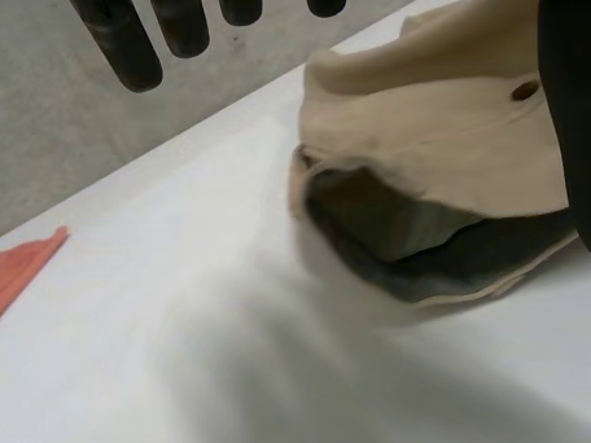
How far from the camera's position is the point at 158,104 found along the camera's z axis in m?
0.691

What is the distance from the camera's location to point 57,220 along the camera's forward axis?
1.869ft

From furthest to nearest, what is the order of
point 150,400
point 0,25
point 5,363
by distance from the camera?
point 0,25 > point 5,363 > point 150,400

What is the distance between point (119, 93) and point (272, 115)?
0.709ft

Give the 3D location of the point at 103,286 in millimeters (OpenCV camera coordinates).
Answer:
(-134, 46, 370)

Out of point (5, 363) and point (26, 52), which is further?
point (26, 52)

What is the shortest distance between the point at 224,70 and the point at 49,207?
0.292 meters

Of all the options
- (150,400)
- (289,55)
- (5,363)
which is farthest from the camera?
(289,55)

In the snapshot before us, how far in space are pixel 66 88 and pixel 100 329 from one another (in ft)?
1.376

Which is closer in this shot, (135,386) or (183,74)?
(135,386)

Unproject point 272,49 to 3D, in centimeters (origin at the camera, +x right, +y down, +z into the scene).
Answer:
(-3.3, -25.7, 75.5)

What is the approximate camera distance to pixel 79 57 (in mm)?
636

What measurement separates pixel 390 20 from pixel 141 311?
25.94 inches

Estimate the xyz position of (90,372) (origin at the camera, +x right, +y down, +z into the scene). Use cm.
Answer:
(-11.1, 8.2, 28.8)

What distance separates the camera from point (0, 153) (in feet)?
2.024

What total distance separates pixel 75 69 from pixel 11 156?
12.8cm

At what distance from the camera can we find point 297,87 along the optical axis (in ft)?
2.205

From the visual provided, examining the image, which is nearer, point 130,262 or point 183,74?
point 130,262

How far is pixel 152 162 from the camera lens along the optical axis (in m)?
0.626

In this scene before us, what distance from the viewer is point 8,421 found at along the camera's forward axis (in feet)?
0.916

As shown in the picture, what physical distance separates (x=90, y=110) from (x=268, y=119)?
237 mm

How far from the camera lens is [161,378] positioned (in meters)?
0.259

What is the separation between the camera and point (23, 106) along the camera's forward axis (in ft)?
2.030
